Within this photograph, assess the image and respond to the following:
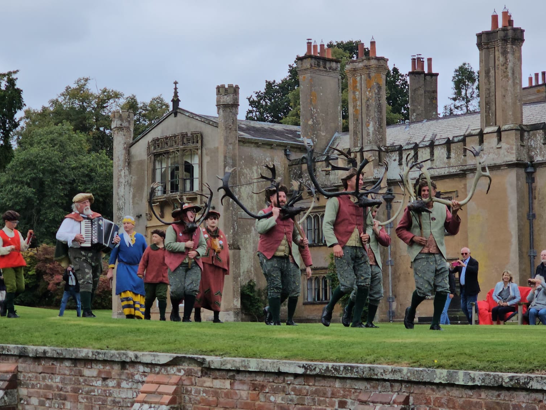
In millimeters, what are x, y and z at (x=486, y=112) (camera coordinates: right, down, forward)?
(7439, -3215, 33307)

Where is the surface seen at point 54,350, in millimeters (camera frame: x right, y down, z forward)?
(-2806, 1870, 12075)

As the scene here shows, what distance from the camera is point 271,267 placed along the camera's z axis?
48.5ft

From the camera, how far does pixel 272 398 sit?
989 centimetres

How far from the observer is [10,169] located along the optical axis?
5219 cm

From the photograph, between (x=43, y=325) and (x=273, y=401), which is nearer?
(x=273, y=401)

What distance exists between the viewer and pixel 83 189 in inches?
2059

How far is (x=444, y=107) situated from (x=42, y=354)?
58863 mm

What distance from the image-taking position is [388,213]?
121 feet

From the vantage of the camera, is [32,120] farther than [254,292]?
Yes

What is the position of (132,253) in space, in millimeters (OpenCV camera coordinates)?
(-2576, 898, 17312)

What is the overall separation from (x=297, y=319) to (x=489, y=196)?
10434 millimetres

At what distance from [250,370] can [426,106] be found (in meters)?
35.3

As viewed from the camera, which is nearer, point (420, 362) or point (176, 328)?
point (420, 362)

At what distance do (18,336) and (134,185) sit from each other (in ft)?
96.3

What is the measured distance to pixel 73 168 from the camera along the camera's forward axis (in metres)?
53.6

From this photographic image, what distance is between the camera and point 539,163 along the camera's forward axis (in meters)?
32.4

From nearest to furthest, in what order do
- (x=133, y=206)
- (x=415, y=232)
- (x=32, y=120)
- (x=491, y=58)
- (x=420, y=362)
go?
(x=420, y=362), (x=415, y=232), (x=491, y=58), (x=133, y=206), (x=32, y=120)

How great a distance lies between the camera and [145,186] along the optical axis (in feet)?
137

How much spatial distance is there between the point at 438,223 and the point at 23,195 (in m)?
40.7

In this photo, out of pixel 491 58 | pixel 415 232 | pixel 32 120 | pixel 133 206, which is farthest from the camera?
pixel 32 120

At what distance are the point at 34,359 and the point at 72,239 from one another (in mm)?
3730

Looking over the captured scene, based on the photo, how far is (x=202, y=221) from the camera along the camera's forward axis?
16545 mm
